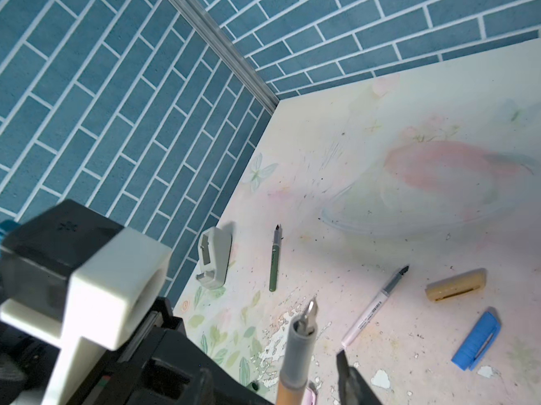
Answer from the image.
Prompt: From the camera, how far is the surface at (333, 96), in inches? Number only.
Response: 24.7

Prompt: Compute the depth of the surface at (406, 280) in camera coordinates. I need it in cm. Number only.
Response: 33.7

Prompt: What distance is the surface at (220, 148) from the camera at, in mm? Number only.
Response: 750

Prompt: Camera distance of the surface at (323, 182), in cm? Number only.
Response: 51.6

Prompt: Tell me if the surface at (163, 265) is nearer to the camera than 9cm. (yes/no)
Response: No.

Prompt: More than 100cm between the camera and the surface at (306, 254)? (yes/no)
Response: No.

